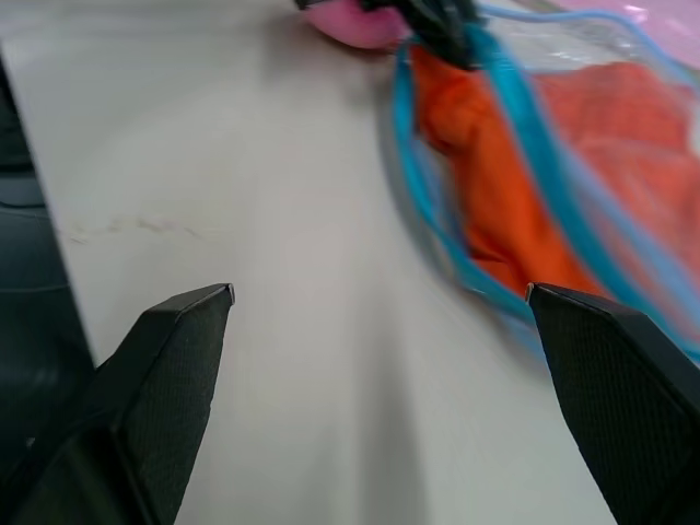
range to the pouch at (514, 121) = 7.8in.
pixel (340, 373) distance from viewpoint = 6.3in.
nearest to cam (pixel (247, 256)|pixel (352, 470)) = Pixel (352, 470).
lens-to-pixel (420, 337) distance = 6.8in.
pixel (318, 15) depth = 10.5in.
depth to pixel (428, 450) = 5.7in.
